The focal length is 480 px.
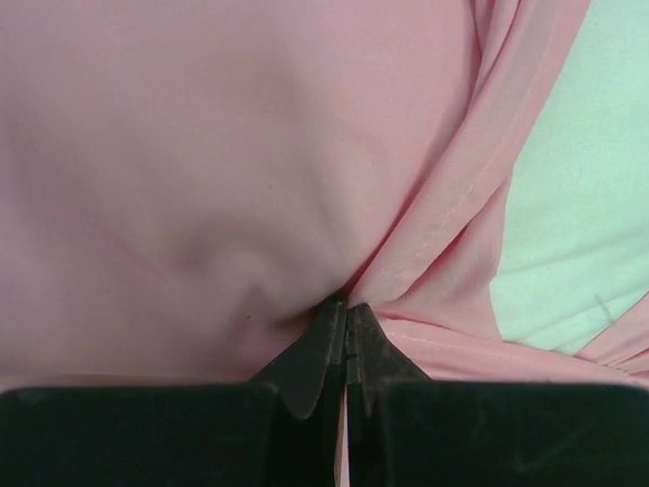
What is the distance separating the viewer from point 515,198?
0.18 meters

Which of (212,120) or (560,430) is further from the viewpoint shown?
(212,120)

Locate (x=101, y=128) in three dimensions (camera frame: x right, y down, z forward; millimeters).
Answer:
(-61, -31, 135)

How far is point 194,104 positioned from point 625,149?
159 mm

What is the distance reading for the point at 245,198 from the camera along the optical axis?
14.5 centimetres

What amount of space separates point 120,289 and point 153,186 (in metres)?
0.03

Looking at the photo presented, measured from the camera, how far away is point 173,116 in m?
0.14

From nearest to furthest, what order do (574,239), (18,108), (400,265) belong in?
(18,108) < (400,265) < (574,239)

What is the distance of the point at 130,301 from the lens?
14.8 centimetres

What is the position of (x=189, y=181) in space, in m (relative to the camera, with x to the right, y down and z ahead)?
(-0.039, -0.018, 0.142)

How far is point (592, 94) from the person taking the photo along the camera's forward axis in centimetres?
17.3

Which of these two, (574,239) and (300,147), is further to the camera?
(574,239)

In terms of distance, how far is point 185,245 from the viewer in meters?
0.15

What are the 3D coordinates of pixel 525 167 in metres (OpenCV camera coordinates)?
(0.074, -0.028, 0.173)

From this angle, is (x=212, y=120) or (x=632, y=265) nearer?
(x=212, y=120)

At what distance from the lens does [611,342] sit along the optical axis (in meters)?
0.21

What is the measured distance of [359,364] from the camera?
0.09 m

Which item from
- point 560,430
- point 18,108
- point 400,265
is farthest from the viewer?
point 400,265

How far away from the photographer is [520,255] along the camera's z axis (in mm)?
182

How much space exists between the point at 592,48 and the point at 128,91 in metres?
0.16

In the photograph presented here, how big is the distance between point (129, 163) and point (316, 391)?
0.09m

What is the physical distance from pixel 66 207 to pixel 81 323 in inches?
1.37
